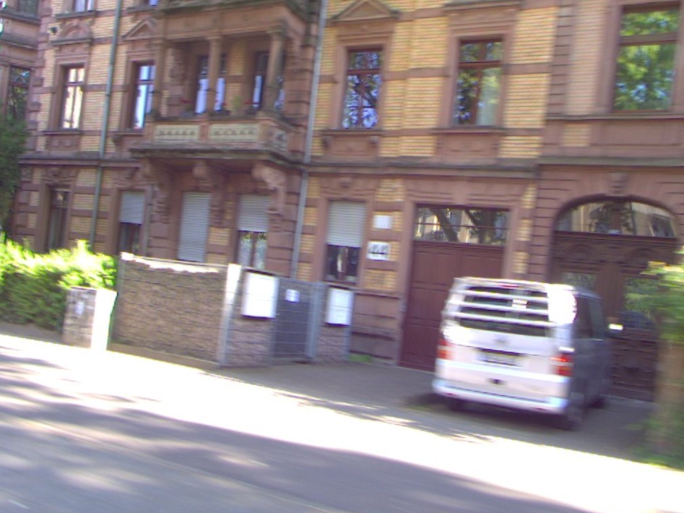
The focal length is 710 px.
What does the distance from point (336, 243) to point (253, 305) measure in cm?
580

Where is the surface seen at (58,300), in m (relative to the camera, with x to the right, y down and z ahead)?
(-5.34, 0.81, 13.42)

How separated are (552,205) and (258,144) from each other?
22.8 feet

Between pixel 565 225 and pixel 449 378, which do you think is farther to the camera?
pixel 565 225

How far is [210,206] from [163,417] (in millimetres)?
11888

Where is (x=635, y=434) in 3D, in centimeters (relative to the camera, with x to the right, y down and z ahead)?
(424, 247, 1017)

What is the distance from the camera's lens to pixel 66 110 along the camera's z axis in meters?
23.2

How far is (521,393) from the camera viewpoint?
30.5 feet

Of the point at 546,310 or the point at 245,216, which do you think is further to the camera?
the point at 245,216

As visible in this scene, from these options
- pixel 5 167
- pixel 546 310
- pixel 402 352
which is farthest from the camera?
pixel 5 167

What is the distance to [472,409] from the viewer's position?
11.0 metres

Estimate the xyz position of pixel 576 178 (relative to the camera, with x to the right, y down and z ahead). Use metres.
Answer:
(4.86, -1.53, 14.99)

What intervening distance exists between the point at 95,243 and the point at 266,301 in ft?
35.2

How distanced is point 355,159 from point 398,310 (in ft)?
12.2

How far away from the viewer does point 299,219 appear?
58.8ft

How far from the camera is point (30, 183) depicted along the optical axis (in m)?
22.9

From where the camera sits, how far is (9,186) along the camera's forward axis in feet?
63.6

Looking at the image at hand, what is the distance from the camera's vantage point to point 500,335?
31.3 feet

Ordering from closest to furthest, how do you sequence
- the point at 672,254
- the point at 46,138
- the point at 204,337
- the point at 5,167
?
1. the point at 204,337
2. the point at 672,254
3. the point at 5,167
4. the point at 46,138

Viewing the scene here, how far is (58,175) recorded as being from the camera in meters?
22.1

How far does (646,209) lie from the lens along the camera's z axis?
1639 cm

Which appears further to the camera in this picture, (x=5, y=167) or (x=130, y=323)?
(x=5, y=167)

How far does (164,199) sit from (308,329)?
7229 mm
